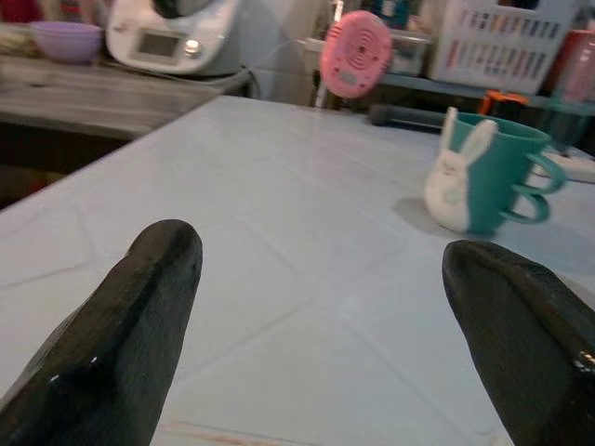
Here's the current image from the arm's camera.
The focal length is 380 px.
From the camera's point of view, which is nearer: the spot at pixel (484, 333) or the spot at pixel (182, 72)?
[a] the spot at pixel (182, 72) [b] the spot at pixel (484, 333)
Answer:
b
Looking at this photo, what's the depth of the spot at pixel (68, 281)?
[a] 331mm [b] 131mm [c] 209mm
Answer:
c
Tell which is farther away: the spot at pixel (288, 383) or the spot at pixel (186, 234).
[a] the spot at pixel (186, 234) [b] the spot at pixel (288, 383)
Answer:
b
